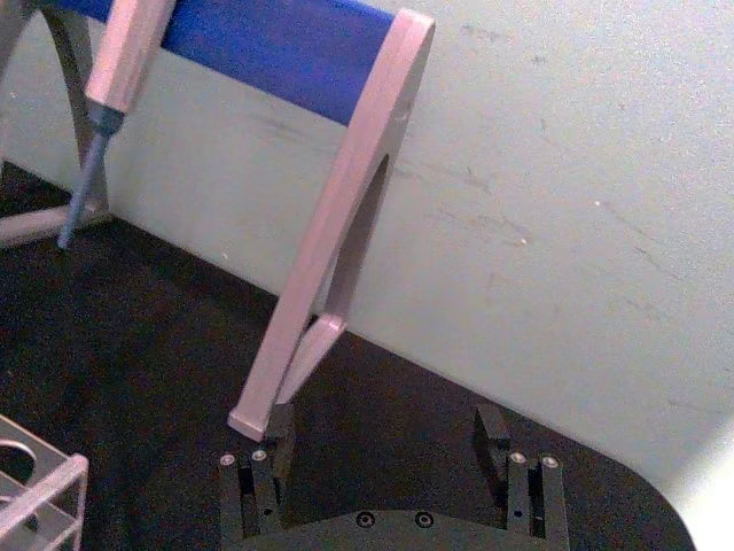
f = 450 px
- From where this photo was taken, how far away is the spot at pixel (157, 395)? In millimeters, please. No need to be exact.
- 305 mm.
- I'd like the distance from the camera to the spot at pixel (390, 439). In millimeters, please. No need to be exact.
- 341 mm.
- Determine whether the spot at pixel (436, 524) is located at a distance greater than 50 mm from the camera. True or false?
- True.
